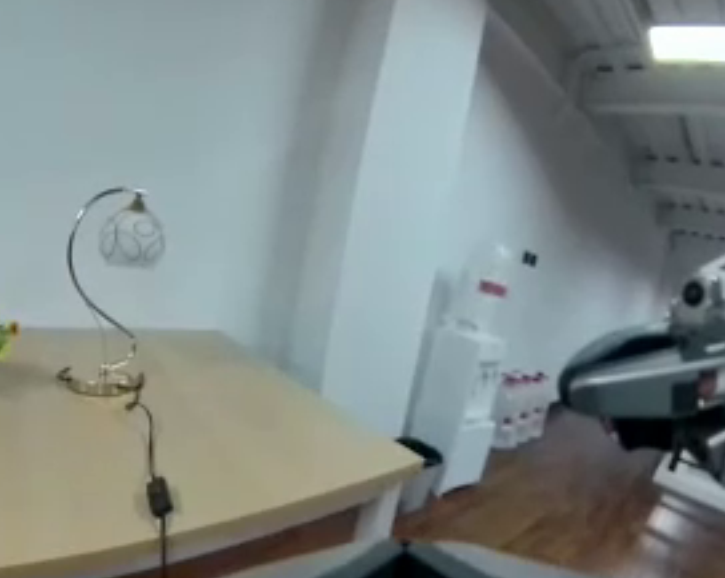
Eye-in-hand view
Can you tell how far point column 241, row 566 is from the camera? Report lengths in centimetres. 107.5 centimetres.
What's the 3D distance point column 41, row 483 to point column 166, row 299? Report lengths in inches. Around 34.9 inches, point to point.
